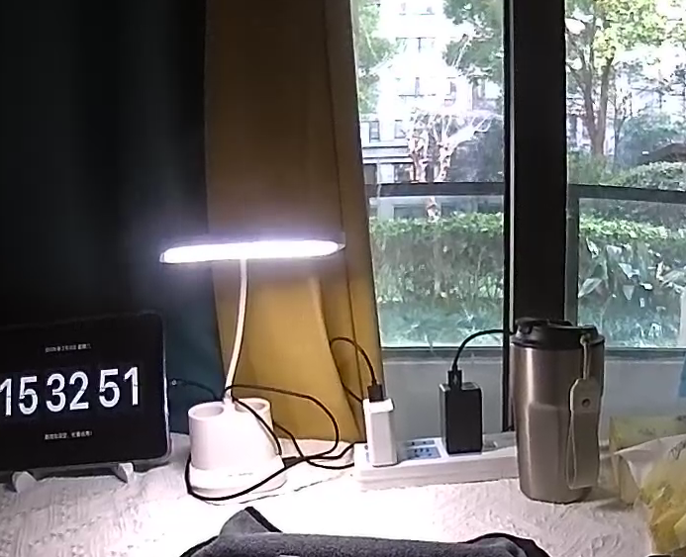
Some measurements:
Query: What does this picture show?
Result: A lit white lamp, a screen showing the time, a power strip with chargers and a tumbler sit on a white cloth in front of a window with greenery outside.
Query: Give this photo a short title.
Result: Lit lamp by a window
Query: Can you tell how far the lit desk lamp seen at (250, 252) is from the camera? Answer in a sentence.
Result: The distance between the camera and the lit desk lamp seen at (250, 252) comes out to 518 mm.
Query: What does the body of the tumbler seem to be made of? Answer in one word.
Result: Metal
